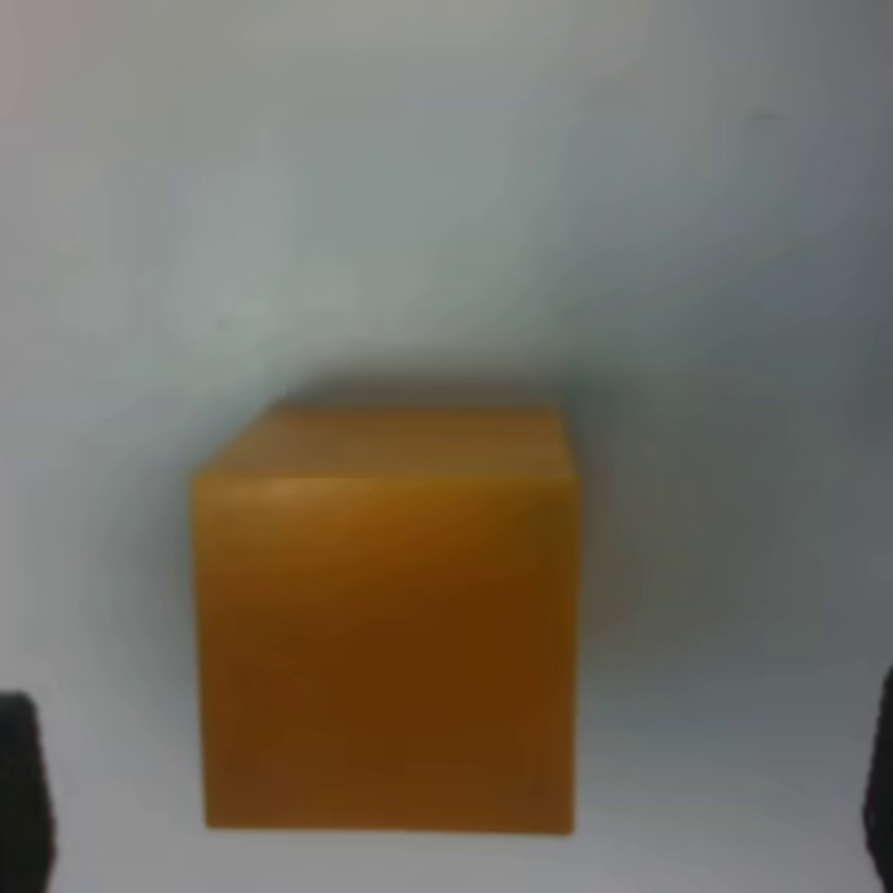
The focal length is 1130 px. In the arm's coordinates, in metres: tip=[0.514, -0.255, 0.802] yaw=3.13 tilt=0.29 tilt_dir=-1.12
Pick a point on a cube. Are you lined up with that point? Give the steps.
Cube: pixel (389, 619)
Going straight down, the gripper lands at: (432, 733)
Gap right in the picture ≈ -0.005 m
Gap up in the picture ≈ 0.013 m
Picture right, in the arm's axes = (cos(yaw), sin(yaw)) = (cos(3.13), sin(3.13)) = (-1.000, 0.012)
Picture up, in the arm's axes = (-sin(yaw), cos(yaw)) = (-0.012, -1.000)
Move = gap right × picture right + gap up × picture up = -0.005 × (-1.000, 0.012) + 0.013 × (-0.012, -1.000) = (0.005, -0.013) m
New position = tip + move = (0.514, -0.255) + (0.005, -0.013) = (0.519, -0.268) m
Length of the move = √(0.005² + (-0.013)²) = 0.014 m
Lined up (within 0.02 m)? 0.014 < 0.02, so yes
